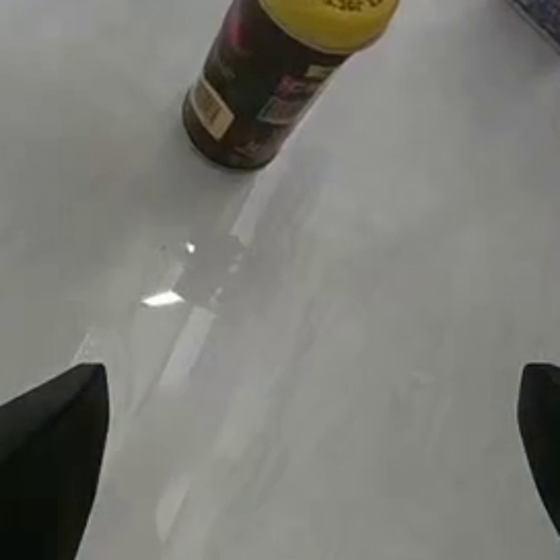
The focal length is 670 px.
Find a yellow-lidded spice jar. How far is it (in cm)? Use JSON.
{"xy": [311, 9], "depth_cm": 20.0}
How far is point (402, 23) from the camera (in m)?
0.360
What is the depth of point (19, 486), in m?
0.074
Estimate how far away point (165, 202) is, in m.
0.284
